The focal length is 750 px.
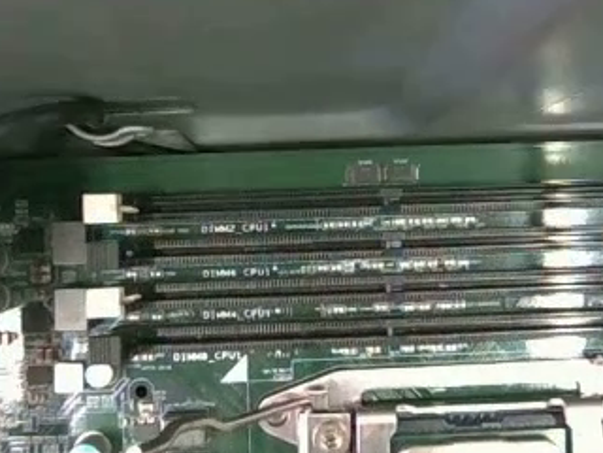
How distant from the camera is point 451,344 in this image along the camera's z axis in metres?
0.18

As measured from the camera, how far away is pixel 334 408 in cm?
17.6

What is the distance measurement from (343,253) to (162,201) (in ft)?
0.15

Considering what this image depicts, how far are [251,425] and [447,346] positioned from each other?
0.05 metres

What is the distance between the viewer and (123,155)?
0.18 m

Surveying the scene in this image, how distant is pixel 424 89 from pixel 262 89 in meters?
0.03

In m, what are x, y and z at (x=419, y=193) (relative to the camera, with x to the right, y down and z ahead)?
(0.028, -0.008, 0.179)

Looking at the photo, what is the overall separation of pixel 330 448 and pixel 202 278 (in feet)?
0.16

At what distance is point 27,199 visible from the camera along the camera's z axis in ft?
0.59

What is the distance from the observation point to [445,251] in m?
0.18

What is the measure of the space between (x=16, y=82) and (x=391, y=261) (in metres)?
0.10

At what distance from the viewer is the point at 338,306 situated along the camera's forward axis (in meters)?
0.18

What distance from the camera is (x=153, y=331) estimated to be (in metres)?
0.18

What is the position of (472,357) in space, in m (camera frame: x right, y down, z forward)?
(0.041, 0.031, 0.179)

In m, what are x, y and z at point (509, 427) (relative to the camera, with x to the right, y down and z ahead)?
(0.049, 0.047, 0.175)

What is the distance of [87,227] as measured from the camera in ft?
0.57

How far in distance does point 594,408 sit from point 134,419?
0.356 feet

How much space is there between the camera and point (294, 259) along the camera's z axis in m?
0.18
